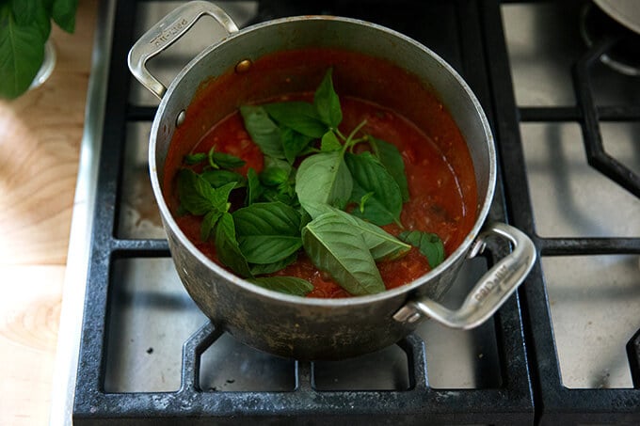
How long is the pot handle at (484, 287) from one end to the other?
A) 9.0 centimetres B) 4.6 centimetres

A) 9.0 centimetres

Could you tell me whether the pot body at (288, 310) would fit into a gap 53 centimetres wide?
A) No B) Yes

B) Yes

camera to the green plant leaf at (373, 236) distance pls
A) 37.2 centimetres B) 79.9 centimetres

B) 79.9 centimetres

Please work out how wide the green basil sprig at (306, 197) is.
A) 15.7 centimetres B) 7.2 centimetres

A) 15.7 centimetres

